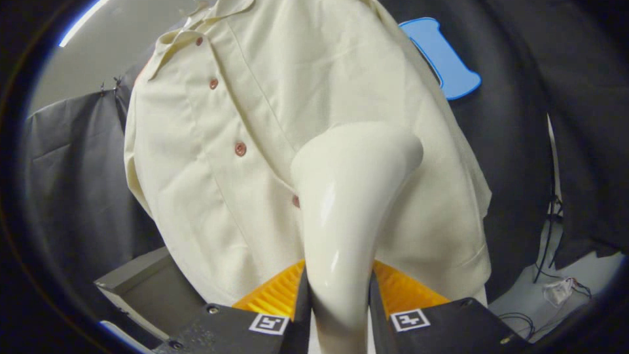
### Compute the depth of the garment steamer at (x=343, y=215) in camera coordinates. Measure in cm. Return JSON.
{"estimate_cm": 11.3}

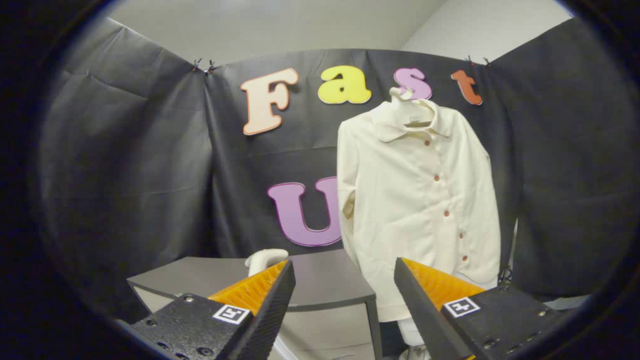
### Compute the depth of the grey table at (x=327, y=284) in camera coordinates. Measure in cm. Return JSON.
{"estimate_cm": 34.5}

